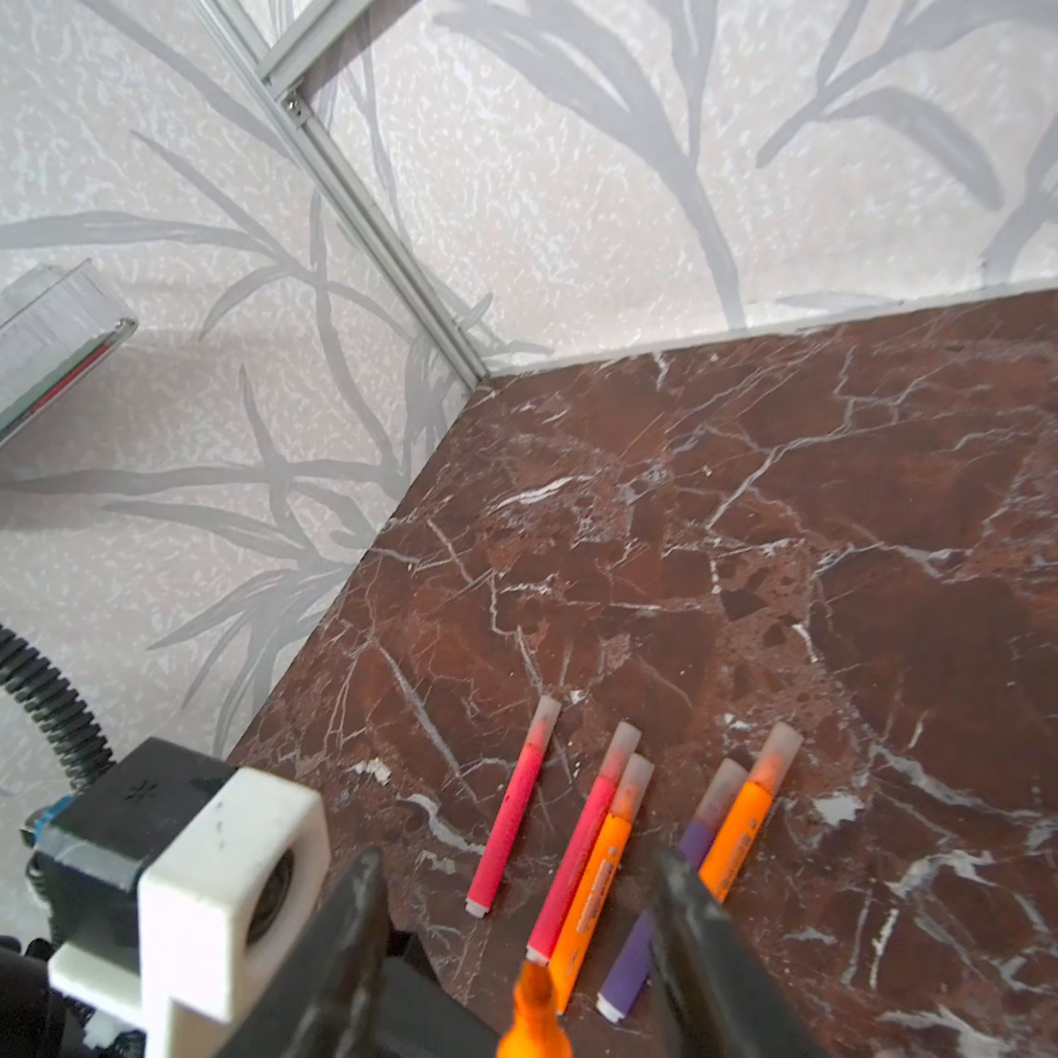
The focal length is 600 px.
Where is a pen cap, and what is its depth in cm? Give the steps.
Pixel: (728, 780)
Opposite edges: (702, 824), (738, 763)
Span in the image = sqrt((738 - 702)^2 + (824 - 763)^2) = 71 px
Physical span ≈ 3.6 cm
Depth = focal length * physical span / span in the image = 600 * 3.6 / 71 = 30.4 cm
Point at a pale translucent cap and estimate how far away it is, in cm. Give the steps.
Pixel: (781, 747)
Opposite edges: (761, 787), (790, 727)
Span in the image = sqrt((790 - 761)^2 + (787 - 727)^2) = 67 px
Physical span ≈ 3.4 cm
Depth = focal length * physical span / span in the image = 600 * 3.4 / 67 = 30.4 cm
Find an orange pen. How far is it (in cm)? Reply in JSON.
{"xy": [611, 843], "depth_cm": 33.7}
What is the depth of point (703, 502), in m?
0.469
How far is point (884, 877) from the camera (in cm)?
27.2
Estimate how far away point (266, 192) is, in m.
0.673
